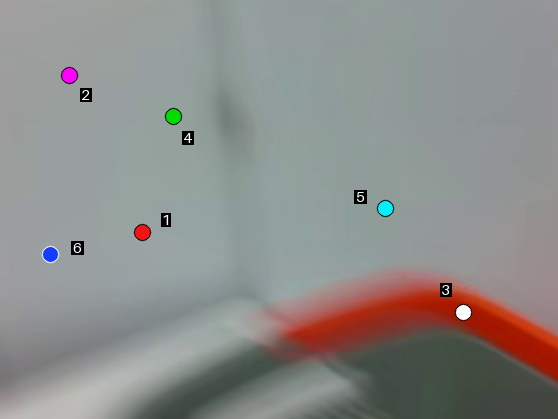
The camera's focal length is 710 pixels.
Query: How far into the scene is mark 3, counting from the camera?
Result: Approx. 47.1 cm.
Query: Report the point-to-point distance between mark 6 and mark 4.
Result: Approx. 14.5 cm.
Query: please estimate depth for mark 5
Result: Approx. 58.7 cm.
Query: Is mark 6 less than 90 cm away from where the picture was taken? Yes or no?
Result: Yes.
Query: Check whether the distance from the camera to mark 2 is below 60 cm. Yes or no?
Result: Yes.
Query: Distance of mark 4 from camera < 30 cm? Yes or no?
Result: No.
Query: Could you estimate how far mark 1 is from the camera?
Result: Approx. 57.3 cm.
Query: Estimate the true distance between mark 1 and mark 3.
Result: Approx. 25.5 cm.
